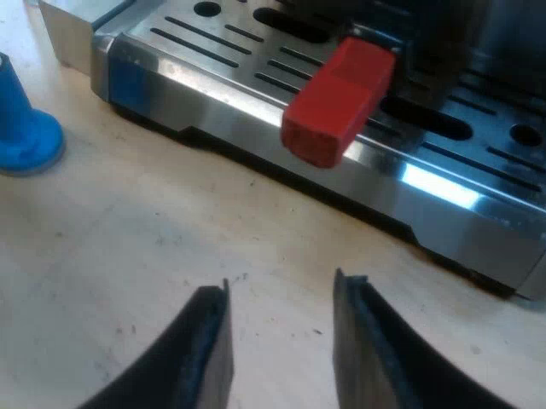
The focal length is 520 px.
1. Could you estimate how far the blue tamper @ (21,128) is from the camera?
A. 559 mm
B. 325 mm
C. 962 mm
B
2. Could you estimate how far the drip tray @ (213,60) is from the camera?
A. 541 mm
B. 329 mm
C. 887 mm
D. 201 mm
B
3. Could you estimate how far pixel (223,142) is from the camera?
A. 335 mm
B. 548 mm
A
4. Could you estimate how far pixel (130,262) is from the camera?
A. 302 mm
B. 855 mm
C. 605 mm
D. 428 mm
A
